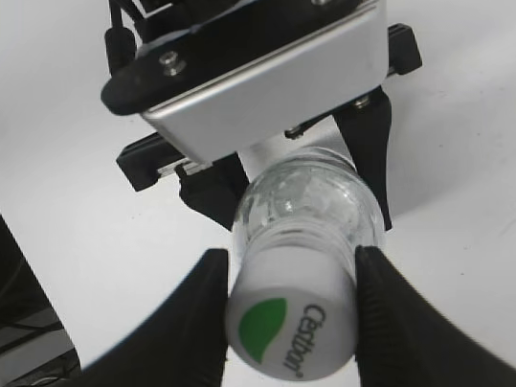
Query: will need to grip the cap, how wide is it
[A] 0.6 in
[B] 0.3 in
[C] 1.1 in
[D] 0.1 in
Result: C
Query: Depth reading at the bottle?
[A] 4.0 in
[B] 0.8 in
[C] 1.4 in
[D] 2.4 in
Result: A
